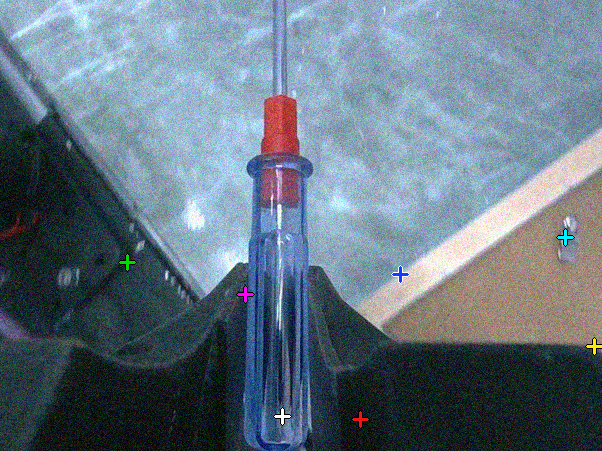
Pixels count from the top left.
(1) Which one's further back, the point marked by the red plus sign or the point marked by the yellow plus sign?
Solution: The point marked by the yellow plus sign
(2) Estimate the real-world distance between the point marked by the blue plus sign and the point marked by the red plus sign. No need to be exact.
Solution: Roughly 7 inches
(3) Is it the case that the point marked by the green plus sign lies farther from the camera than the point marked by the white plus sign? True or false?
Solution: True
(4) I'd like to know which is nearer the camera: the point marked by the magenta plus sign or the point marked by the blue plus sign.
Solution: The point marked by the magenta plus sign
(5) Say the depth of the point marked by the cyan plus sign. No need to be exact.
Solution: Roughly 8 inches
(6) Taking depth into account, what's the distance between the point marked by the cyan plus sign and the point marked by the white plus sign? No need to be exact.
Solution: Roughly 6 inches
